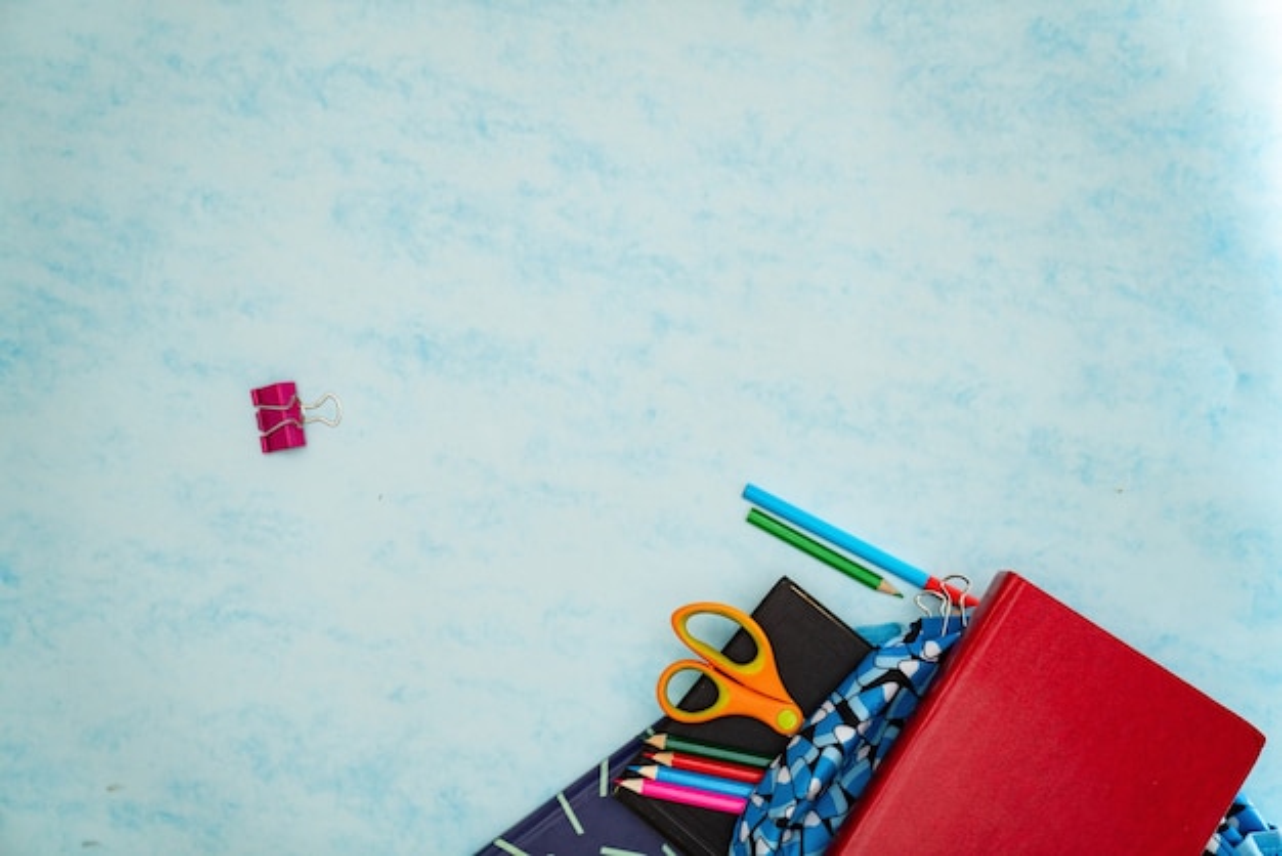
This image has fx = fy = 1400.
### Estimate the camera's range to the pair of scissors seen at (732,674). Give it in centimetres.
74.2

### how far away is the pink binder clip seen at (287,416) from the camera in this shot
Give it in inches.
31.1

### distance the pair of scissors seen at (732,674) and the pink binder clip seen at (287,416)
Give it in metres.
0.288

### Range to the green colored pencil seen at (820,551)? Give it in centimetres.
77.9

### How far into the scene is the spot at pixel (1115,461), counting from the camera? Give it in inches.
30.8

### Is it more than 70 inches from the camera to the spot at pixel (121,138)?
no

